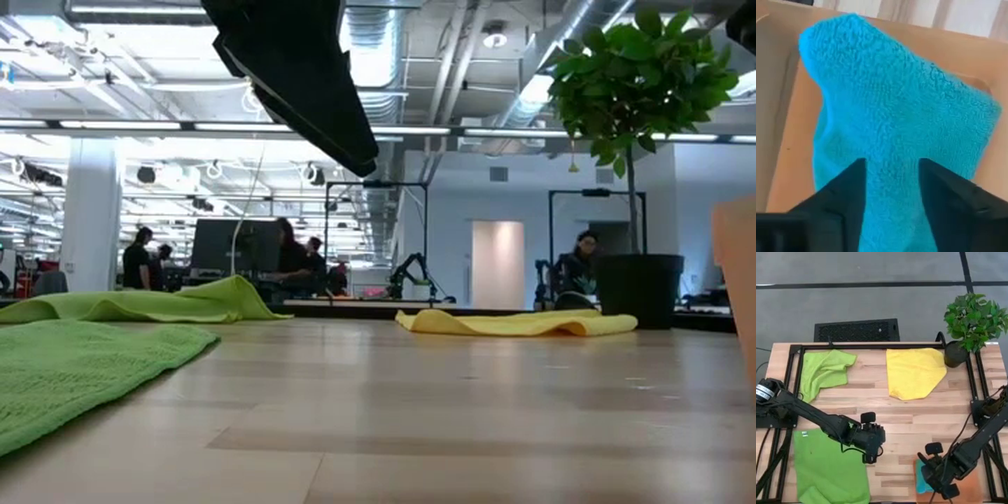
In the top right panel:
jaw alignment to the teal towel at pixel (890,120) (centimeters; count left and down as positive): +0.1, -2.0
